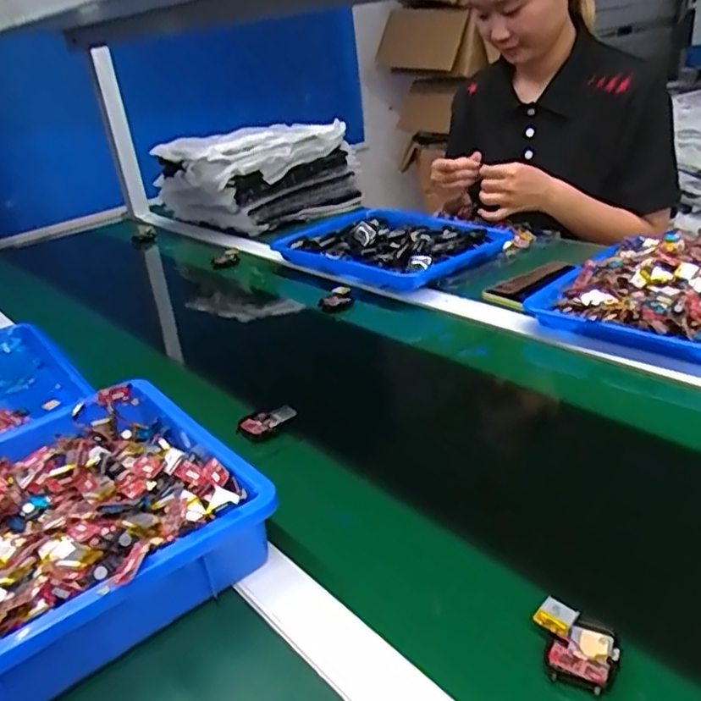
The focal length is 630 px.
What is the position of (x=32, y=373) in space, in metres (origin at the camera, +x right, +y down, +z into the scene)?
(-0.379, 0.028, 0.758)

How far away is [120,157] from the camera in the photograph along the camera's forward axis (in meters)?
1.337

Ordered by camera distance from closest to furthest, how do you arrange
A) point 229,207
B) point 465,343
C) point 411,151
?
point 465,343
point 229,207
point 411,151

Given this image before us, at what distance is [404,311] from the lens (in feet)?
2.784

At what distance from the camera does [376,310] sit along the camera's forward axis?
2.796ft

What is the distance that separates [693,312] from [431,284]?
32.2cm

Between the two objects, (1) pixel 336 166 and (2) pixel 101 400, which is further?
(1) pixel 336 166

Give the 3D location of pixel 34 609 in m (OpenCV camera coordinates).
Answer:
(-0.179, 0.147, 0.360)

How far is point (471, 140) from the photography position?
112.0cm

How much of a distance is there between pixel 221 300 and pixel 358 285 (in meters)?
0.443

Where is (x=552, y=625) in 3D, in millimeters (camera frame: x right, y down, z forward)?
(117, 159, 367)

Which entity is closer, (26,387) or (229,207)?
(26,387)

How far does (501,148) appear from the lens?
1070mm

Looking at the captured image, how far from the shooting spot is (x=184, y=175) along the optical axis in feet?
3.867

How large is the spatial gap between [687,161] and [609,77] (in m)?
0.497

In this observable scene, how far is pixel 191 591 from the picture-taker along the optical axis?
0.405 meters

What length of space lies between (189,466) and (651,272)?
56.6 cm

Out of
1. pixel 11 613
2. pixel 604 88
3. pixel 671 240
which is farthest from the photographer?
pixel 604 88

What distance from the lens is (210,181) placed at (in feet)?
3.643

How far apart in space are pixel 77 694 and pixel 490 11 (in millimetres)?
960

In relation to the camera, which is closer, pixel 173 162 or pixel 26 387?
pixel 26 387

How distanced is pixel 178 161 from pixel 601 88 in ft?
2.405

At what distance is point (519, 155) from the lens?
1059 mm
